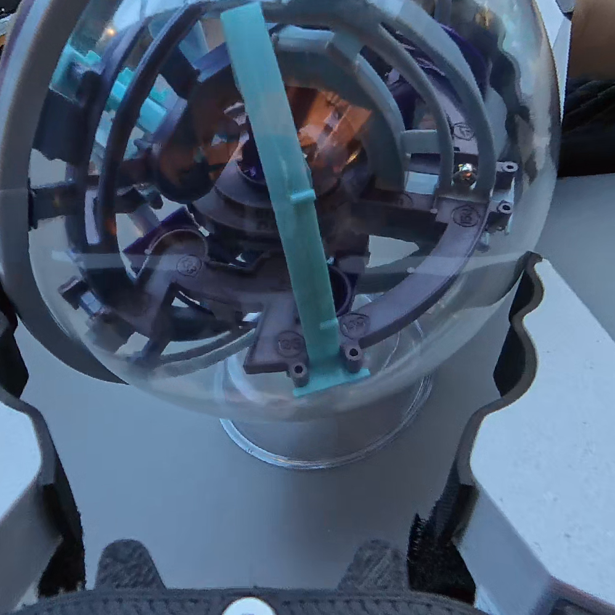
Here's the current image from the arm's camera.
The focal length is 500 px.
Say which is nearer to the lens: the maze ball at pixel [268, 102] or the small steel ball at pixel [465, 169].
=> The maze ball is the nearer one.
In the actual world, the maze ball at pixel [268, 102] is how far from the small steel ball at pixel [465, 169]? Measure in centimetres.
=> Estimated: 4.8 cm.
Along the viewing direction, how far away is the point at [320, 529]? Measure in centimetres.
=> 19.9 cm.
So which is further, the point at [469, 448] or the point at [117, 503]?
=> The point at [117, 503] sits farther back.
Tell me the distance between the camera and the point at [104, 469]. Measure in centimetres.
=> 24.4 cm, roughly.
How far is the point at [487, 193] from me, looking through this camera? Measure in centimetres.
=> Estimated at 11.6 cm.
What is the distance between the camera and the point at [505, 22]? Measure in centimetres.
=> Maybe 11.0 cm.
